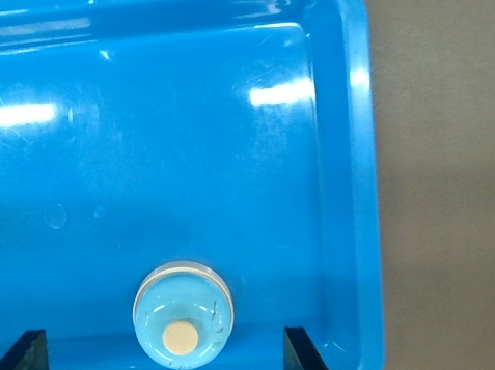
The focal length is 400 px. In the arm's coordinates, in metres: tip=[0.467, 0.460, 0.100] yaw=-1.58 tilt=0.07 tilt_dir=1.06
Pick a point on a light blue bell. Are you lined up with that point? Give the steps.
Light blue bell: at (180, 315)
Where the gripper would land: (178, 279)
Error right in the image ≈ 0.001 m
Error up in the image ≈ -0.017 m
Image right, in the arm's axes = (cos(yaw), sin(yaw)) = (cos(-1.58), sin(-1.58)) = (-0.009, -1.000)
Image up, in the arm's axes = (-sin(yaw), cos(yaw)) = (1.000, -0.009)
Move = error right · image right + error up · image up = 0.001 · (-0.009, -1.000) + (-0.017) · (1.000, -0.009) = (-0.017, -0.001) m
Target = tip + move = (0.467, 0.460) + (-0.017, -0.001) = (0.450, 0.459) m
Length of the move = √((-0.017)² + (-0.001)²) = 0.017 m
Lined up (within 0.02 m)? 0.017 < 0.02, so yes
